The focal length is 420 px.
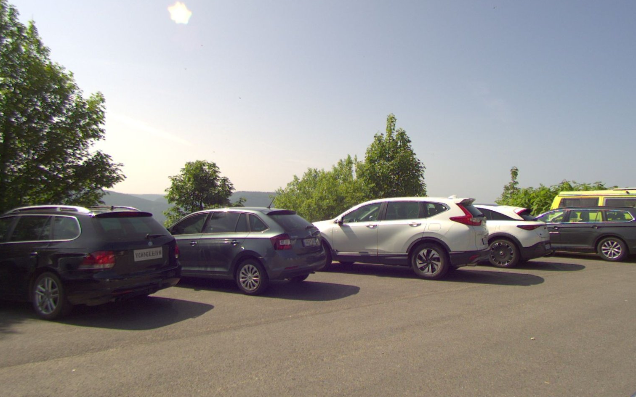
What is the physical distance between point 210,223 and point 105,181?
8.60 m

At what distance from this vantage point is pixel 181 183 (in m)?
20.6

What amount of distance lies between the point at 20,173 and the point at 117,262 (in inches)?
476

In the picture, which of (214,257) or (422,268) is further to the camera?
(422,268)

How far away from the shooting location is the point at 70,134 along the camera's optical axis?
15038 millimetres

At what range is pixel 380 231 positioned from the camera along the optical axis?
9.05 meters

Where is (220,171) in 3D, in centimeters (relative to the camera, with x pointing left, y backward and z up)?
(510, -2175, 137)

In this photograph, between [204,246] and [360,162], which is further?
[360,162]

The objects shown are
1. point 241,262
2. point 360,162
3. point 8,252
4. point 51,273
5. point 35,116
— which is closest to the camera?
point 51,273

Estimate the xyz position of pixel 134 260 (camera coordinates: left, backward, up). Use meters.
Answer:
(2.44, -5.45, -0.80)

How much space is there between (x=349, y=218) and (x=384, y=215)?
2.70 feet

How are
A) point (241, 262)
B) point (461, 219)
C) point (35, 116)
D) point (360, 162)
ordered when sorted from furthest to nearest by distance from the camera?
point (360, 162), point (35, 116), point (461, 219), point (241, 262)

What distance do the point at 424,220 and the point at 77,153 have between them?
444 inches

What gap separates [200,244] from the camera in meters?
7.44

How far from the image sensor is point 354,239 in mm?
9324

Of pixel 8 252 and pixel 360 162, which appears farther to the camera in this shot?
pixel 360 162

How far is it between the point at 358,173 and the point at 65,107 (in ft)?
36.4

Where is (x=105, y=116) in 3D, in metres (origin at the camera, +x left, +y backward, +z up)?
(8.34, -16.02, 3.09)

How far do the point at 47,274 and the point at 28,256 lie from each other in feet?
1.48

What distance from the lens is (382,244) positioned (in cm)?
901

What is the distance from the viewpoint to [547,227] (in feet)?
33.9

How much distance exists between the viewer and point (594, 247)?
11.8 m

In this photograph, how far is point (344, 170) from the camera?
1942 cm
